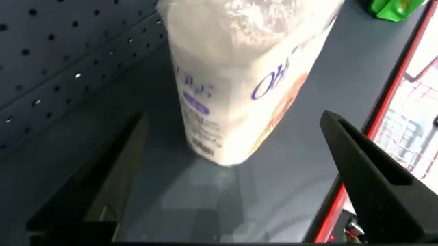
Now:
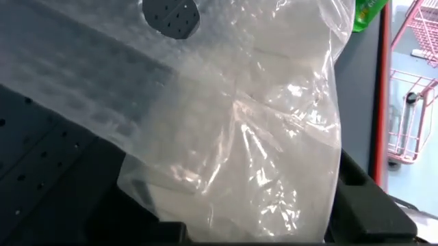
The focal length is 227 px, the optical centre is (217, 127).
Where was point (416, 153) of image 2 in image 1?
[426, 173]
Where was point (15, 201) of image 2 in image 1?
[90, 79]
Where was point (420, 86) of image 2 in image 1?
out of view
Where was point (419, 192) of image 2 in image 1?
hidden
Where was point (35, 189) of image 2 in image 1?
[102, 77]
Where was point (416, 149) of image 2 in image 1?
[427, 169]
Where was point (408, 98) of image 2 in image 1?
[436, 121]
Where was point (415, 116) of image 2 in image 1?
[437, 139]
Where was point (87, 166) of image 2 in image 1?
[140, 74]
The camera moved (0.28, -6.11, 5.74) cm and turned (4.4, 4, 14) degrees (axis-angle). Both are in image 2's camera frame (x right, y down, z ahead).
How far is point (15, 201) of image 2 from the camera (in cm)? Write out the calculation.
In image 1: (90, 79)
Lens distortion: small
Without the rotation = (90, 79) rotated by (-4.4, -4, -14) degrees = (63, 130)
Parallax in y = 130 − 201 = -71 px
Pixels from centre = 130 − 127 = 3 px
Depth = (focal length × move down − pixels from centre × move ahead) / parallax = (227 × (-6.11) − 3 × 5.74) / (-71) = (-1386.97 − 17.22) / (-71) = -1404.19 / (-71) = 19.8 cm
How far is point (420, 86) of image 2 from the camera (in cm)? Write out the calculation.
In image 1: out of view, so can't triangulate
Depth by eye ≈ 144.7 cm
